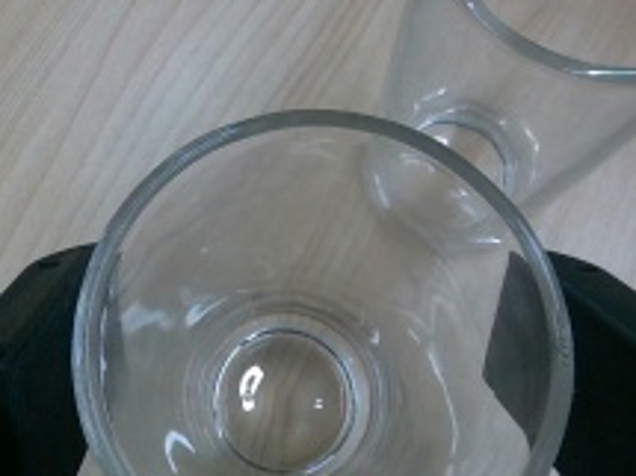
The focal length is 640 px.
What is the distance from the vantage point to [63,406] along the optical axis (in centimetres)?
8.1

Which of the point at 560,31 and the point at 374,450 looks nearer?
the point at 374,450

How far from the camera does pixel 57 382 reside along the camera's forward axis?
0.079 metres

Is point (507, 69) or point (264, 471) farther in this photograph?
point (264, 471)

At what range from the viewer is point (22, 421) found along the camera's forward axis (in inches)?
2.69

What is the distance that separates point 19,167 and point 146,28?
7.0cm

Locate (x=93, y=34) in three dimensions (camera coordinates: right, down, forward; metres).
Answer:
(-0.083, -0.075, 0.232)

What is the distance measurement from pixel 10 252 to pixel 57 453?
0.476 ft

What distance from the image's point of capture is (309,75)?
234 mm

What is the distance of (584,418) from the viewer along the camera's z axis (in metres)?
0.087

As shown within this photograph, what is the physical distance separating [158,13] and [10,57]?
2.24 inches

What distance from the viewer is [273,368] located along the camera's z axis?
0.181 m

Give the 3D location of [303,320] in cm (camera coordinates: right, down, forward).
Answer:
(-0.4, 2.3, 17.6)

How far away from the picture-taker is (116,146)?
8.60 inches

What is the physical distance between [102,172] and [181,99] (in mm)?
39

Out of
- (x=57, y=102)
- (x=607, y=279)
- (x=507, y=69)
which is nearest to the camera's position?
(x=607, y=279)

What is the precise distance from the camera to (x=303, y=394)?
0.180 meters

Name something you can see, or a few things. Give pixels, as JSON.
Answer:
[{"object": "held glass", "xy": [320, 359]}]
